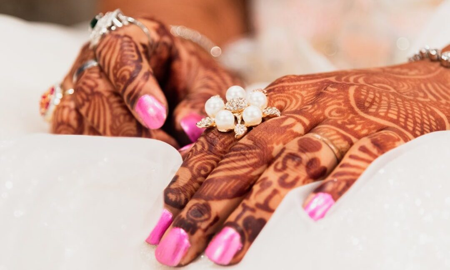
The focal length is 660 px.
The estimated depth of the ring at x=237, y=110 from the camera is 26 centimetres.
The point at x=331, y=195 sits 23 centimetres from the camera.
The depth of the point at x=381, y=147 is 24 centimetres.
